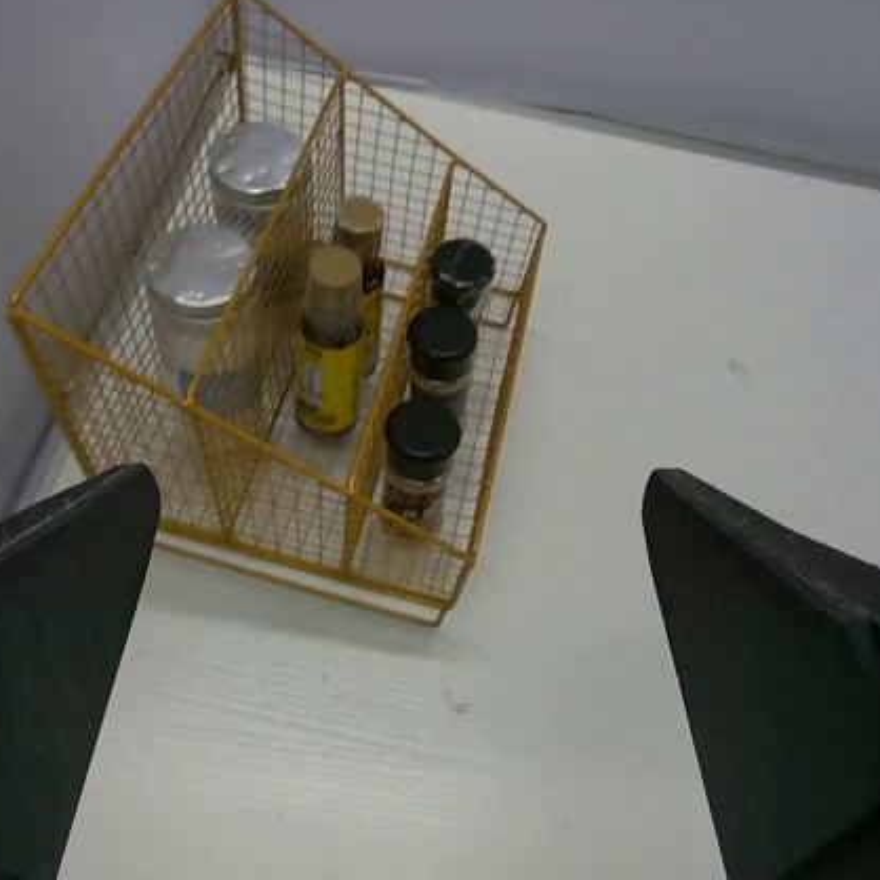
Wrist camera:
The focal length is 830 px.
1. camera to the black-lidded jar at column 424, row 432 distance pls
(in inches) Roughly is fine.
17 in.
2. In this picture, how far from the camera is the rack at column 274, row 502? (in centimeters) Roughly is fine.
55 cm.
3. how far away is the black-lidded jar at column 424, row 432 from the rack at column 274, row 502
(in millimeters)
165 mm.
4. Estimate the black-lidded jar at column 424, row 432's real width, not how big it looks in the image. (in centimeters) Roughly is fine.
3 cm.
